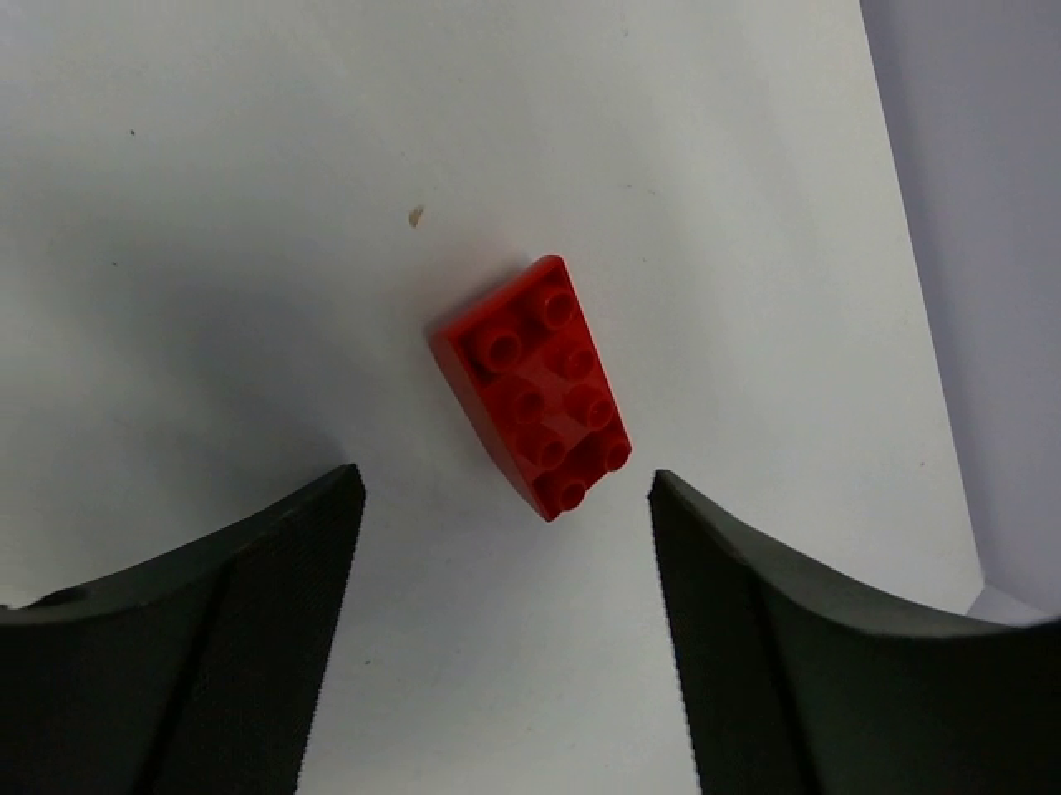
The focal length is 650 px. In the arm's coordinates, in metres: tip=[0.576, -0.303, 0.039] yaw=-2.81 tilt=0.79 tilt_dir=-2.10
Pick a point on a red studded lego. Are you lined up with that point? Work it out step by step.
Red studded lego: at (518, 356)
Going straight down, the gripper lands at: (456, 446)
Gap right in the picture ≈ 0.003 m
Gap up in the picture ≈ 0.030 m
Picture right, in the arm's axes = (cos(yaw), sin(yaw)) = (cos(-2.81), sin(-2.81)) = (-0.946, -0.326)
Picture up, in the arm's axes = (-sin(yaw), cos(yaw)) = (0.326, -0.946)
Move = gap right × picture right + gap up × picture up = 0.003 × (-0.946, -0.326) + 0.030 × (0.326, -0.946) = (0.007, -0.029) m
New position = tip + move = (0.576, -0.303) + (0.007, -0.029) = (0.583, -0.332) m
Length of the move = √(0.007² + (-0.029)²) = 0.030 m
Lined up (within 0.02 m)? 0.030 ≥ 0.02, so no
